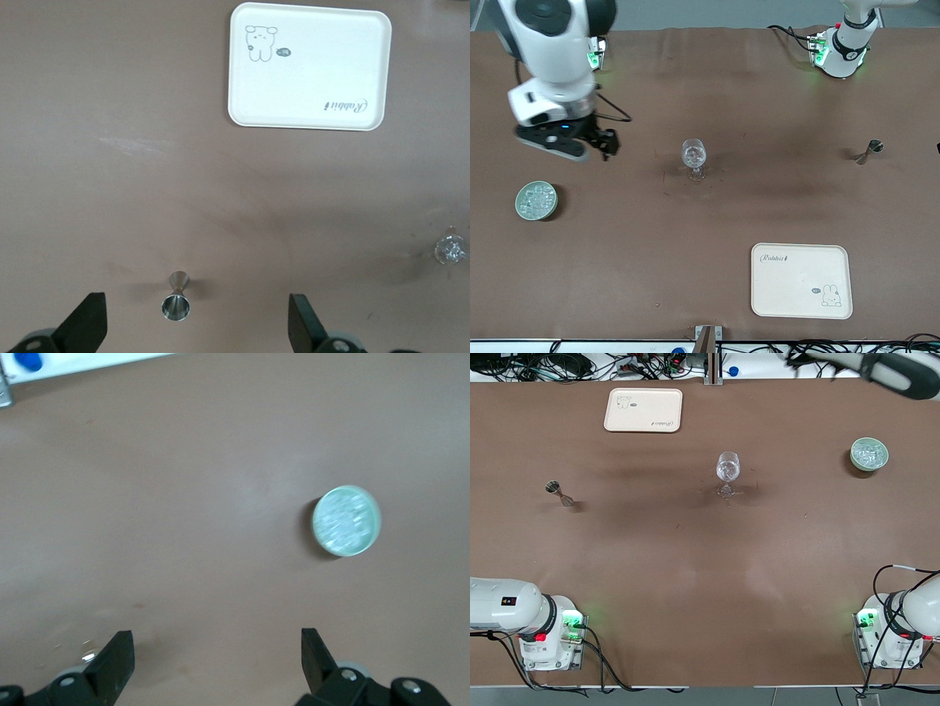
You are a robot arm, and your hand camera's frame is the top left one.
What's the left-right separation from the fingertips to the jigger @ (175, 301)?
left: 6.1 cm
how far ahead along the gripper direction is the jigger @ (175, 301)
35.5 cm
